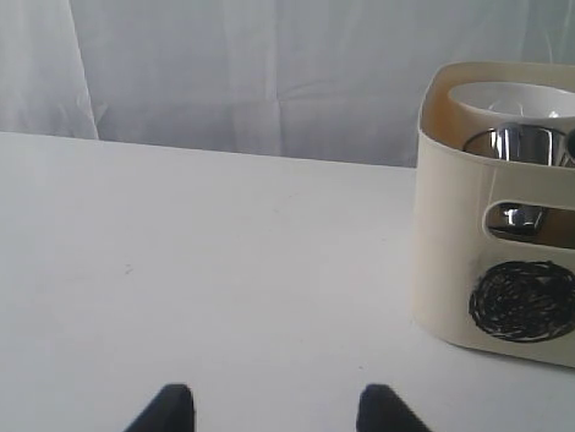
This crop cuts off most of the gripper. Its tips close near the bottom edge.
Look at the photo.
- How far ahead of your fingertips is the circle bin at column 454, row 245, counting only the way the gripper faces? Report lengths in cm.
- ~29.7cm.
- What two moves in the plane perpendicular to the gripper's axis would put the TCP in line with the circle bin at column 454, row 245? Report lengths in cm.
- Right 12.8cm, down 6.1cm.
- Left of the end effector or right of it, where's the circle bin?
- Right.
